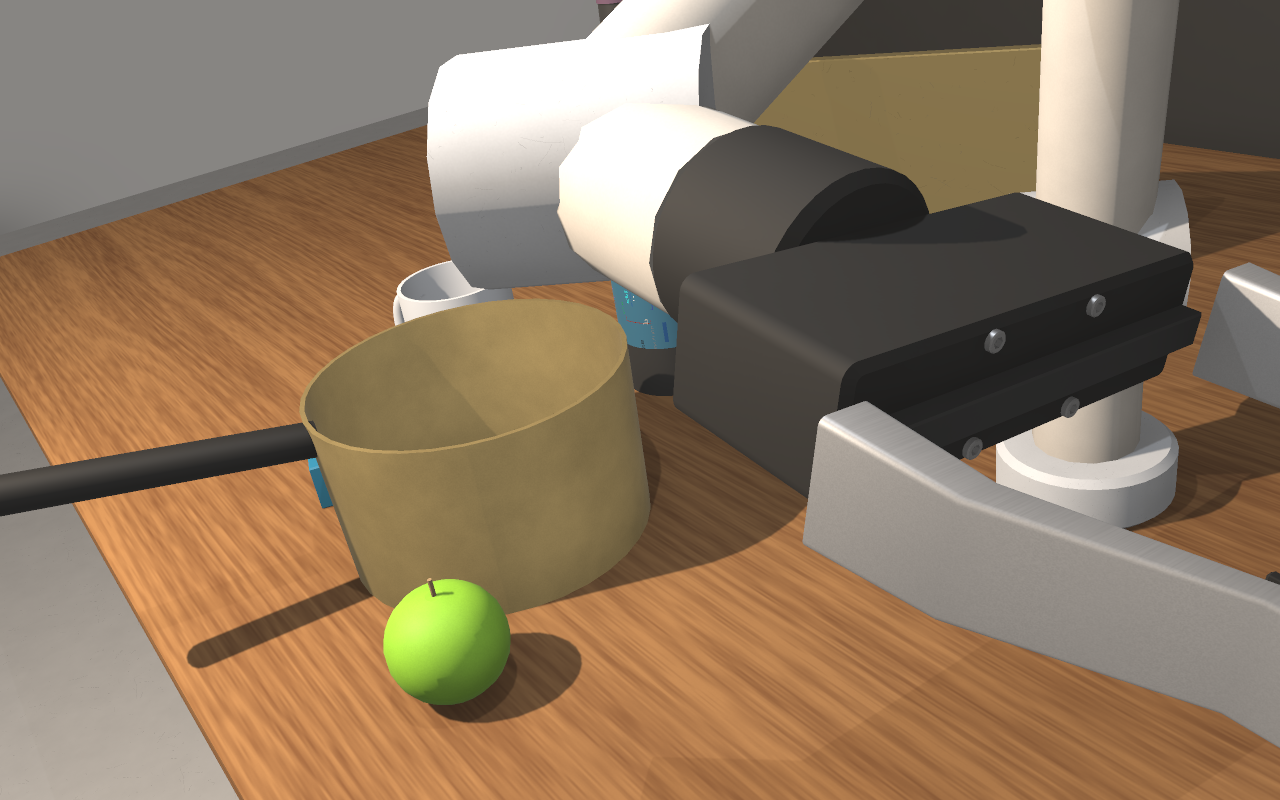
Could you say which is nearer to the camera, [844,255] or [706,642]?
[844,255]

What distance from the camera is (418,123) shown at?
16.400ft

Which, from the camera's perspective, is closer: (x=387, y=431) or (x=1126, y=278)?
(x=1126, y=278)

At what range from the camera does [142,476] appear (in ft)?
2.014

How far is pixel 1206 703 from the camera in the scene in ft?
0.569

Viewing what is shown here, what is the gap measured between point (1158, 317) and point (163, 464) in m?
0.521

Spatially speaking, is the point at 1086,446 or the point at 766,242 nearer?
the point at 766,242

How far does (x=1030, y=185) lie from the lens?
894 mm

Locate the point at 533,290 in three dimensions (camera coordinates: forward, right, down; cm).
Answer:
(110.0, -10.3, -10.6)

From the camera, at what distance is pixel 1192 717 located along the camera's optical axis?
515mm

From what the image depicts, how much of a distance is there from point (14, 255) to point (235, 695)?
1.103 meters

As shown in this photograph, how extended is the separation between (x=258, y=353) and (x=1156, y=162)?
0.797 metres

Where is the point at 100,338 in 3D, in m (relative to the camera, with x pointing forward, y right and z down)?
(1.166, -0.552, -0.063)

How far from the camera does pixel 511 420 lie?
2.678ft

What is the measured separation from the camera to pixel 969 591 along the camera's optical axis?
18.6cm

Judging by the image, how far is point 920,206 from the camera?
285 mm

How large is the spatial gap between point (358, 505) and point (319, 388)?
0.339ft
